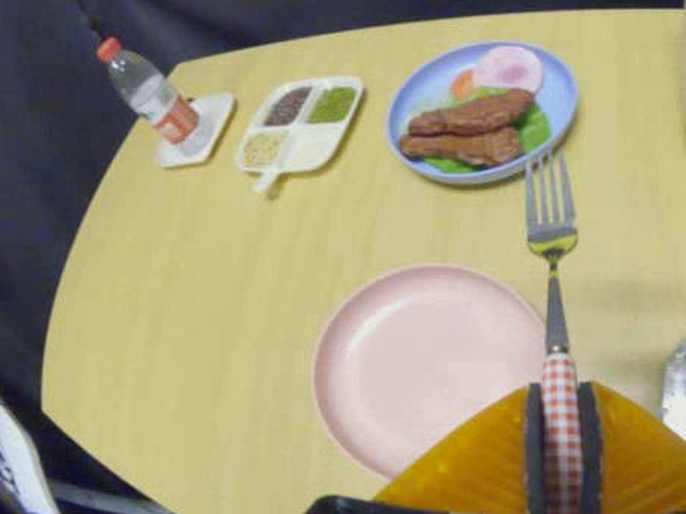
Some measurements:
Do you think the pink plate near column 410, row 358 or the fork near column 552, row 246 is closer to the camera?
The closer one is the fork.

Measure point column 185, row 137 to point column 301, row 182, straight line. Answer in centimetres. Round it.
About 23 centimetres.

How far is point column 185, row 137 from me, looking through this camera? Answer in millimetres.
It's about 649 millimetres away.

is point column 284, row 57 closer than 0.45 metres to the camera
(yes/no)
no

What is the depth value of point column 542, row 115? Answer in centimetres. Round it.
Roughly 43 centimetres.

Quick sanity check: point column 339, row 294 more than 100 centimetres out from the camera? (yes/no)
no

